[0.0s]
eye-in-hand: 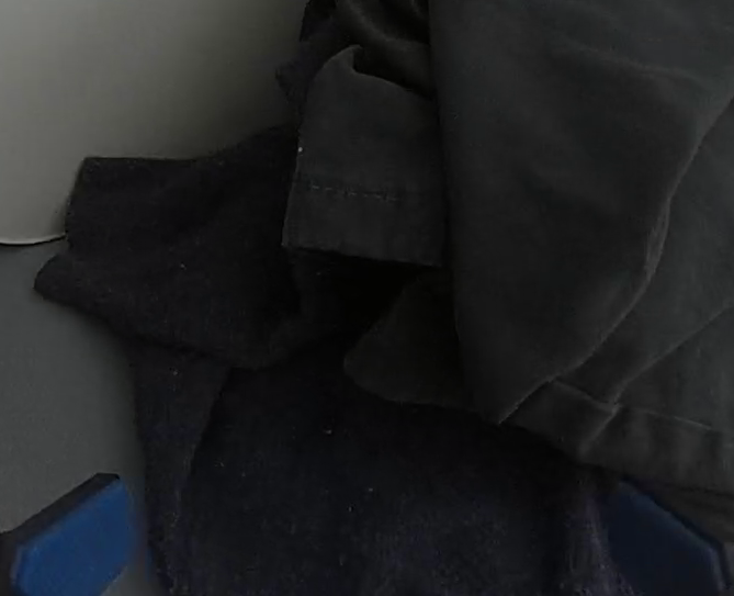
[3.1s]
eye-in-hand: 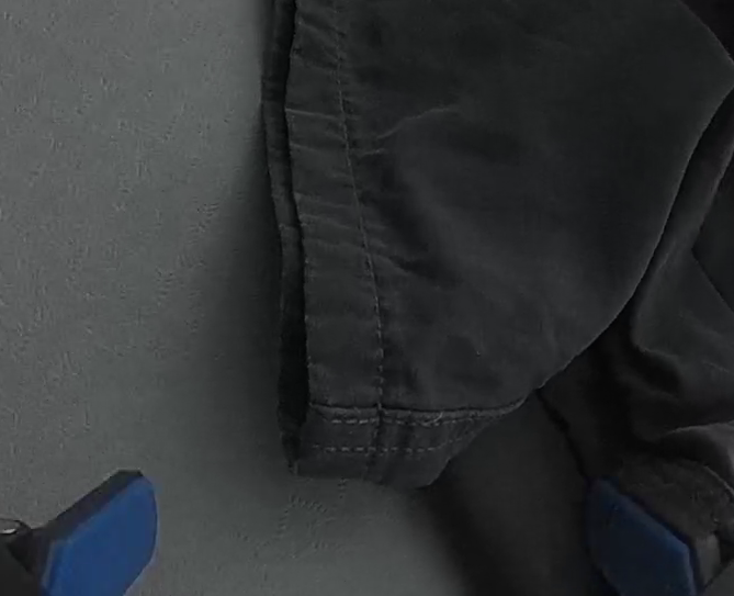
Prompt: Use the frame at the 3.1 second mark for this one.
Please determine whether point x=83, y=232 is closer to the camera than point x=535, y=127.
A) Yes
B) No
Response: A

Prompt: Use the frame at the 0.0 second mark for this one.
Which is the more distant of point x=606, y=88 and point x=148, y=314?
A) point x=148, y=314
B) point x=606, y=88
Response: A

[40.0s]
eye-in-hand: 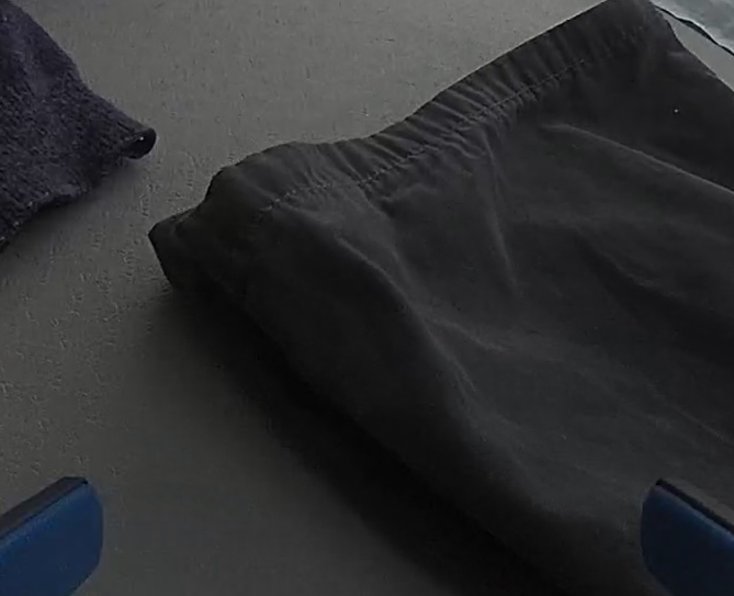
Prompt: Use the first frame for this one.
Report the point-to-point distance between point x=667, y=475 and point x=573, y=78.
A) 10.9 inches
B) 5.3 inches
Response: B

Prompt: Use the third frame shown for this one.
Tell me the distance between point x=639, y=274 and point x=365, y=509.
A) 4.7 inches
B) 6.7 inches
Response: A

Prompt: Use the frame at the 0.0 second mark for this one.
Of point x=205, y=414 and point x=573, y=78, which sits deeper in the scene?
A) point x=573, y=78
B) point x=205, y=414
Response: B

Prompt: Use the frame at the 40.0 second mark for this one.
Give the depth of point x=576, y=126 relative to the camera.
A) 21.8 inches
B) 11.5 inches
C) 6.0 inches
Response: B

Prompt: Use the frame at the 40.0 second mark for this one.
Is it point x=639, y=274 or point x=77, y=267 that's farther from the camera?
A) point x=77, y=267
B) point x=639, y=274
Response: B

